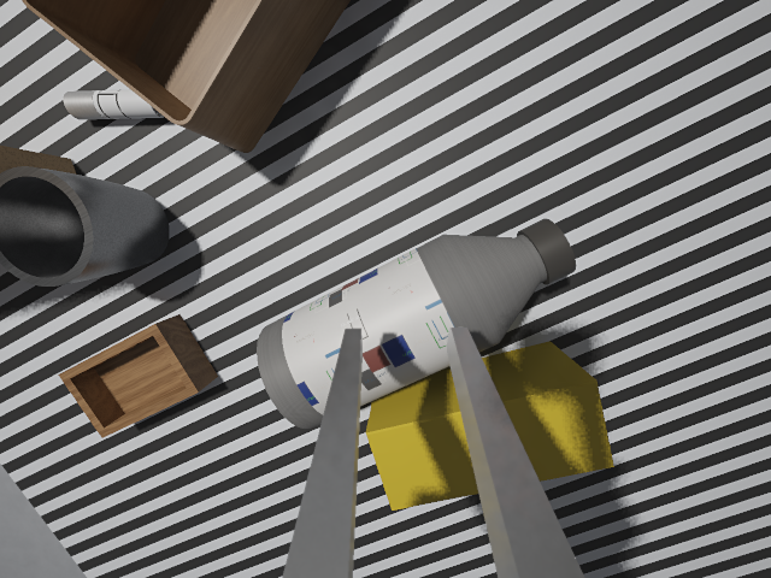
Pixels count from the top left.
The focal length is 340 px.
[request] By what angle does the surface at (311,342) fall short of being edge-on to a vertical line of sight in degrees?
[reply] 58 deg
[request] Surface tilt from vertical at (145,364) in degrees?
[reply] 90 deg
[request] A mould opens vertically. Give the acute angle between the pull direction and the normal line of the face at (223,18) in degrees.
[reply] 0 deg
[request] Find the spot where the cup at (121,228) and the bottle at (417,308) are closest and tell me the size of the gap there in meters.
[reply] 0.081 m
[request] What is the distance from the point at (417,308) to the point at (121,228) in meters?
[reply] 0.154 m
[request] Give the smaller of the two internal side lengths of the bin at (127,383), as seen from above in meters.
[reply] 0.037 m
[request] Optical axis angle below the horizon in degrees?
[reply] 78 deg
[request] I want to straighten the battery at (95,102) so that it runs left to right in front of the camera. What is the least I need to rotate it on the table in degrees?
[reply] 0 deg
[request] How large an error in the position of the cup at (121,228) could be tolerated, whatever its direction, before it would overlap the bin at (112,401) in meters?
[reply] 0.034 m
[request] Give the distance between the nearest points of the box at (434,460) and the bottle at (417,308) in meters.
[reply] 0.007 m
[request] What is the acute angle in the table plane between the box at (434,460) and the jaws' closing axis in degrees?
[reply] 16 deg
